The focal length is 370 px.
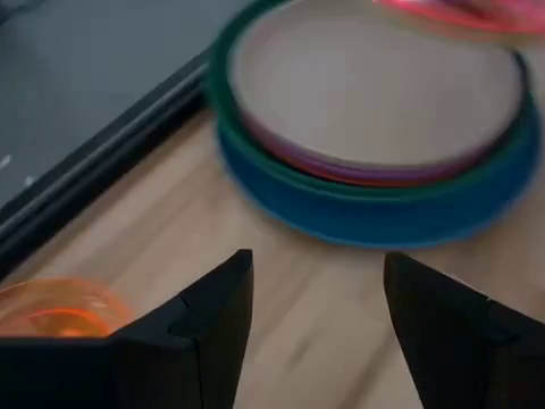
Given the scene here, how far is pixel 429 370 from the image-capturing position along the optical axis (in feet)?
0.26

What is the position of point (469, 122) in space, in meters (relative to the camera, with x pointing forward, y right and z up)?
(0.222, 0.123, 0.051)

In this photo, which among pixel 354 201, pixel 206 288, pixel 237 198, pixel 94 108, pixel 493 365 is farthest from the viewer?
pixel 94 108

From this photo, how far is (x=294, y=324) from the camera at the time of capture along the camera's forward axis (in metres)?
0.23

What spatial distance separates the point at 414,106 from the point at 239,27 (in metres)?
0.16

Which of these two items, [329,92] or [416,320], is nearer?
[416,320]

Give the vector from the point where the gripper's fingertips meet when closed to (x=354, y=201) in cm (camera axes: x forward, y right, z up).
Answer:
(11.9, 3.5, 2.2)

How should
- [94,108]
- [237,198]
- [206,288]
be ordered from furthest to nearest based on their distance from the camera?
[94,108] > [237,198] > [206,288]

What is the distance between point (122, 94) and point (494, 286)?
1.80 m

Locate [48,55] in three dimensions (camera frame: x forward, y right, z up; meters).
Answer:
(1.941, -1.146, 0.765)

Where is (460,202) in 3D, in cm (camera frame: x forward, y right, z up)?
(23.7, 12.5, 0.1)

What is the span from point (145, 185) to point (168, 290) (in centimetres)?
9.3

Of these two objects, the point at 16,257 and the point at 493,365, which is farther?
the point at 16,257

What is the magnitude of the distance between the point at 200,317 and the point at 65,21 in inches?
100.51

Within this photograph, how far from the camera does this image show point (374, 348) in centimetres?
21.7

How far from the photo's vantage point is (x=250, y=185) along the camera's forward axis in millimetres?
272

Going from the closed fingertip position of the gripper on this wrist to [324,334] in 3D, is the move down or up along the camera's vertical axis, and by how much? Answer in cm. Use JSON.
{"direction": "down", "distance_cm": 6.0}

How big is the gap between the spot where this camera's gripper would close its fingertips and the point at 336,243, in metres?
0.15

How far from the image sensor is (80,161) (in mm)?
302

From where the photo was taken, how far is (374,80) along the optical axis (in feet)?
0.90

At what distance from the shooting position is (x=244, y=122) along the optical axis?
10.11 inches

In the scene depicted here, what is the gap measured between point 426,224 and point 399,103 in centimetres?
8.6

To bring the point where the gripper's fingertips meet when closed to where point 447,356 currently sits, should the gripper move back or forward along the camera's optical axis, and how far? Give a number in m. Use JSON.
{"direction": "back", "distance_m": 0.037}

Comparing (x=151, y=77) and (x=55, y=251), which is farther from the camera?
(x=151, y=77)

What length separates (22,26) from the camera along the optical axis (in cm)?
211.0

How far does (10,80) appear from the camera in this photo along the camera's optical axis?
6.077 feet

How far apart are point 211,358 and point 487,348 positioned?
0.05 meters
